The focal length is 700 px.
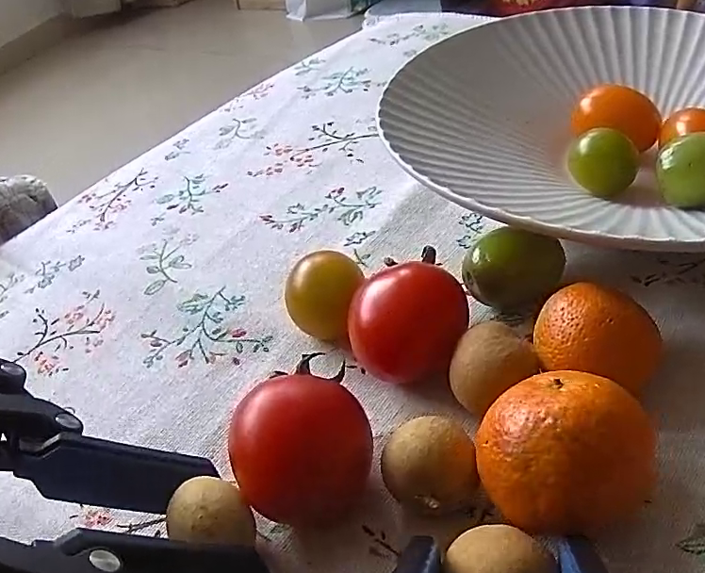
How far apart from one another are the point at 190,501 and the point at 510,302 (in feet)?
0.38

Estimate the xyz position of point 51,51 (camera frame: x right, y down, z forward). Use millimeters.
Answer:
(-986, -766, 2019)

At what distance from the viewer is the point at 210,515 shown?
0.535ft

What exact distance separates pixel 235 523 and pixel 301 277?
0.294 feet

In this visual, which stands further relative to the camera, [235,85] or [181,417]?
[235,85]

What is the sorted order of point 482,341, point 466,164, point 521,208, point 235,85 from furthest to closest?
point 235,85, point 466,164, point 521,208, point 482,341

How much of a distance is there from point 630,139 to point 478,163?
57 millimetres

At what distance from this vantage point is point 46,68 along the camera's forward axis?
1857mm

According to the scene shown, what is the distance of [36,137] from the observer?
142.4cm

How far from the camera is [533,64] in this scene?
0.31 m

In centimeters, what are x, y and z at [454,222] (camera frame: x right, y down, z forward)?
(3.9, -2.5, 27.2)

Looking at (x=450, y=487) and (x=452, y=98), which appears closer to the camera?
(x=450, y=487)

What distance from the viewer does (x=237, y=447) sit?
173 millimetres

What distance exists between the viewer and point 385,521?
0.17 metres

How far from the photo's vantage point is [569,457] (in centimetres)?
13.7

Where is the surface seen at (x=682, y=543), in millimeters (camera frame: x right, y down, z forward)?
(78, 61, 146)

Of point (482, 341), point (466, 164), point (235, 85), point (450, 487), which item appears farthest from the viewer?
point (235, 85)

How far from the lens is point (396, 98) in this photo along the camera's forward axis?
0.28 m

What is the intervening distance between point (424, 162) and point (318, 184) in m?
0.09

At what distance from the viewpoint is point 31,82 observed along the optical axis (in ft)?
5.89

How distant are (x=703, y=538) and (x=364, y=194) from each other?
199mm

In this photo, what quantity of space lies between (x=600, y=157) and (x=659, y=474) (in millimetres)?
124
